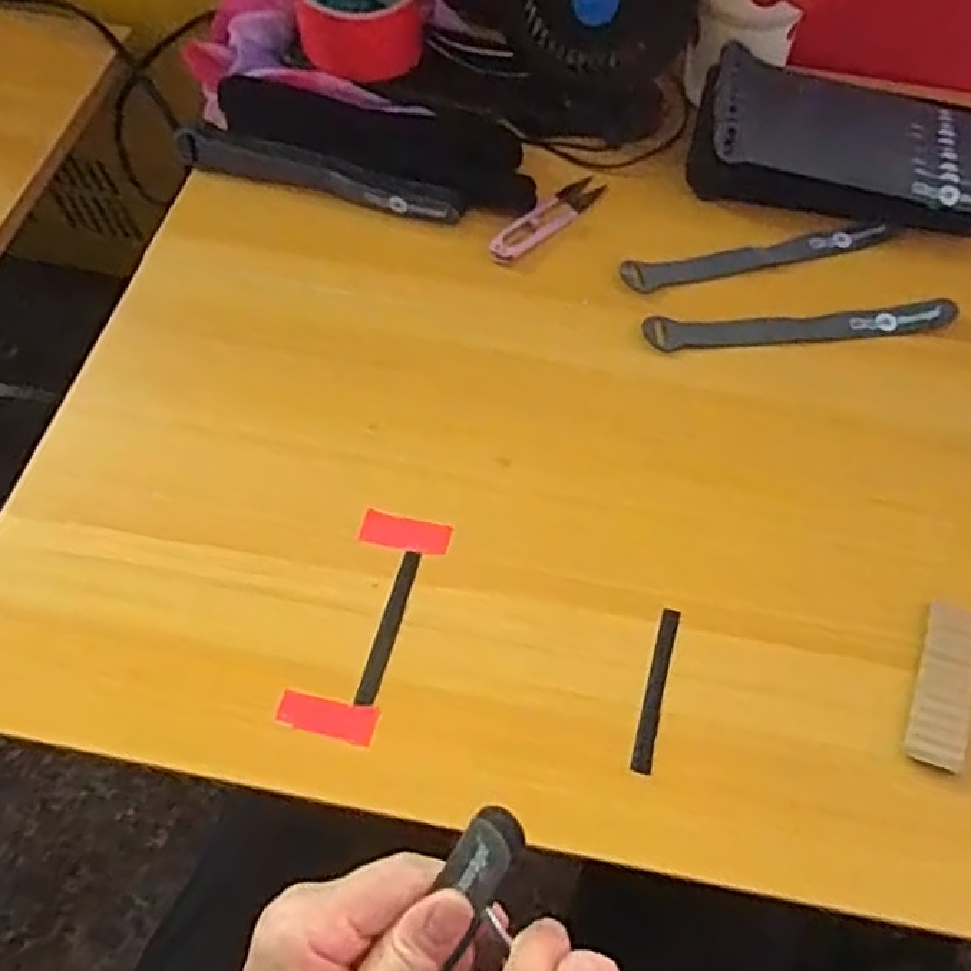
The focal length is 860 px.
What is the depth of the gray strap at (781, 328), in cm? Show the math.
Edges: (643, 336), (959, 316)
Physical size: about 19.7 cm
Apparent size = sqrt((959 - 643)^2 + (336 - 316)^2) = 317 px
Distance from the camera = focal length * physical size / apparent size = 860 * 19.7 / 317 = 53.4 cm
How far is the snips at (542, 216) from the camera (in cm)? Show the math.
Edges: (491, 257), (603, 183)
Physical size: about 8.9 cm
Apparent size = sqrt((603 - 491)^2 + (257 - 183)^2) = 134 px
Distance from the camera = focal length * physical size / apparent size = 860 * 8.9 / 134 = 57.1 cm
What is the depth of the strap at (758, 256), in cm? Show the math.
Edges: (621, 279), (895, 236)
Physical size: about 18.2 cm
Apparent size = sqrt((895 - 621)^2 + (279 - 236)^2) = 277 px
Distance from the camera = focal length * physical size / apparent size = 860 * 18.2 / 277 = 56.5 cm
